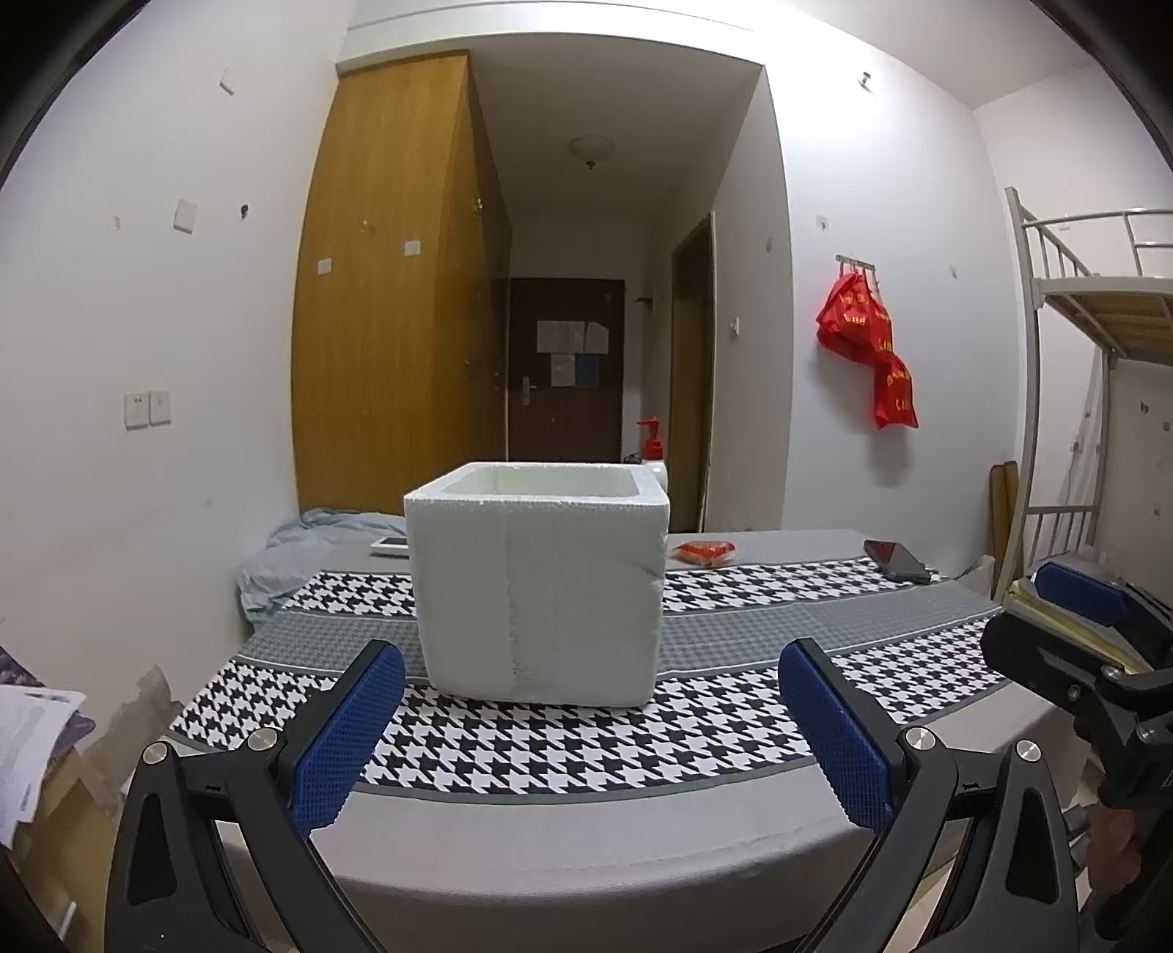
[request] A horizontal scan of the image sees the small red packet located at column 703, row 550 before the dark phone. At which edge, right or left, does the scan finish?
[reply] right
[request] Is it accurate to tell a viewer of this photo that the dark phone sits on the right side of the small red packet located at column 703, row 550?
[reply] yes
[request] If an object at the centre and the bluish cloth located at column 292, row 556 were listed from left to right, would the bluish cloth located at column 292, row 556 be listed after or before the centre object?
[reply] before
